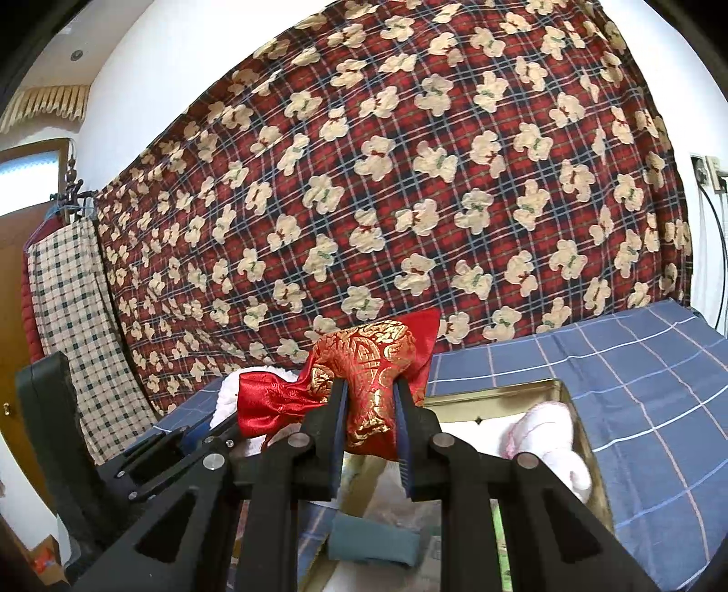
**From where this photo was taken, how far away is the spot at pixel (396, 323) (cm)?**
It's about 12.3 centimetres away.

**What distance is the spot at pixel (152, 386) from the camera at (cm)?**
Its depth is about 81.2 centimetres.

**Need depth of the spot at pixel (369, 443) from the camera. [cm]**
Roughly 10.3 centimetres from the viewpoint.

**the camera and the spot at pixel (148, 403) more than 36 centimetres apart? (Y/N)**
Y

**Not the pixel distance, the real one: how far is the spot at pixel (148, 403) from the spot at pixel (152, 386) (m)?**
The distance is about 0.085 metres.

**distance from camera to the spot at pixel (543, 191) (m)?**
About 0.364 metres.

